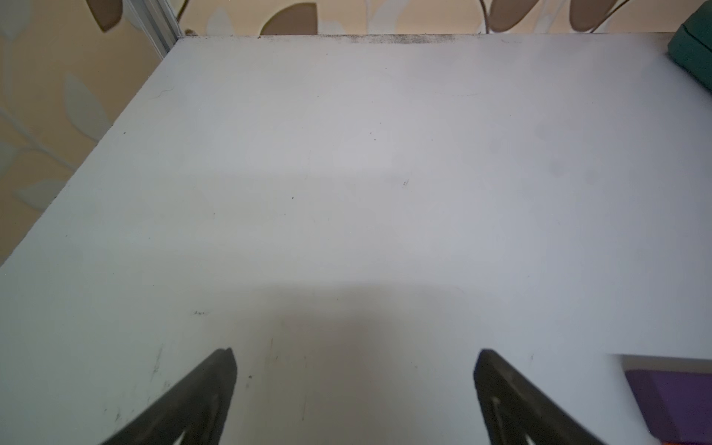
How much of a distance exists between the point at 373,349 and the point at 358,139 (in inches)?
7.20

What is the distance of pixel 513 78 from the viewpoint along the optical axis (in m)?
0.305

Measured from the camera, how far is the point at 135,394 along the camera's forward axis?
0.149 metres

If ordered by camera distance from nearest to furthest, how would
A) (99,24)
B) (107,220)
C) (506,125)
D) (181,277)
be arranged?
(181,277) → (107,220) → (506,125) → (99,24)

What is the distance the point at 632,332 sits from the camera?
0.158 meters

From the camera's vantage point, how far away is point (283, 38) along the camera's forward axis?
0.373 metres

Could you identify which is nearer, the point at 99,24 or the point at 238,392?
the point at 238,392

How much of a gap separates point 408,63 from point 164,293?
0.355 meters

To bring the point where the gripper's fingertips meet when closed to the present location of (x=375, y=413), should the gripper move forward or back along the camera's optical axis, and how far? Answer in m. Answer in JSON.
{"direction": "forward", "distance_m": 0.045}

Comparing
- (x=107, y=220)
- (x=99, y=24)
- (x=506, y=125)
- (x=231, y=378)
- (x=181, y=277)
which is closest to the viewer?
(x=231, y=378)

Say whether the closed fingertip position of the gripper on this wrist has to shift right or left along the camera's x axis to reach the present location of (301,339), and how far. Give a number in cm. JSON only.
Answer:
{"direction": "left", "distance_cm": 3.5}

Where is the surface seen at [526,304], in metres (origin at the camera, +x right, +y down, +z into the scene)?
(0.116, 0.052, 0.168)

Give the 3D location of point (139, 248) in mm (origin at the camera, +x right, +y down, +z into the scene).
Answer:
(-173, 20, 199)

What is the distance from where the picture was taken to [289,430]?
0.138 meters

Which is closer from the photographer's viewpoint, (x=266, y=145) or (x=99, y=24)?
(x=266, y=145)

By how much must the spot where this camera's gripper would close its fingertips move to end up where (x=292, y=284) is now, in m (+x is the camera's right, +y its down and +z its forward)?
(-0.046, -0.008, 0.085)

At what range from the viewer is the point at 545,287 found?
17.4cm

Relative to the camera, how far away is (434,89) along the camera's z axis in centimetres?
29.7

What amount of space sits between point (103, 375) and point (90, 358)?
0.055ft

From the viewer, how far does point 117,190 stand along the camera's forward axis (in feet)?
0.756

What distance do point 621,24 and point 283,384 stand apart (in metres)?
0.630

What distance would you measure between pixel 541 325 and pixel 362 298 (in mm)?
117

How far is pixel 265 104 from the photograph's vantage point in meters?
0.291

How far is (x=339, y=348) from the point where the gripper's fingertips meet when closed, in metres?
0.068

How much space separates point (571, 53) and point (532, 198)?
26.6 centimetres

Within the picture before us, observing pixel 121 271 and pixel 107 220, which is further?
pixel 107 220

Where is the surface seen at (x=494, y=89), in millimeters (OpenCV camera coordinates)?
(164, -146, 293)
